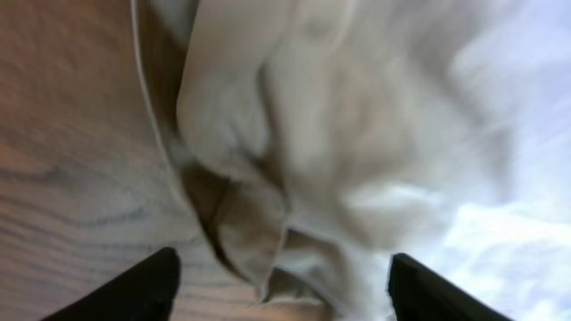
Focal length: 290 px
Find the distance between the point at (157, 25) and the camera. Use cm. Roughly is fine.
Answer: 11 centimeters.
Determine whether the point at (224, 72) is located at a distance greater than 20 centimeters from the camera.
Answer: No.
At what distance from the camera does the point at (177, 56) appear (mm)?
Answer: 112 millimeters.
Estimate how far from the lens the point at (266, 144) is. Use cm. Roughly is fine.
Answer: 12 centimeters.
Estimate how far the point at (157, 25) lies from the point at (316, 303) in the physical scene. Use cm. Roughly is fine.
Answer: 16 centimeters.
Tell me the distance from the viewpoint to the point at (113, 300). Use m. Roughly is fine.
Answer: 0.06 meters.
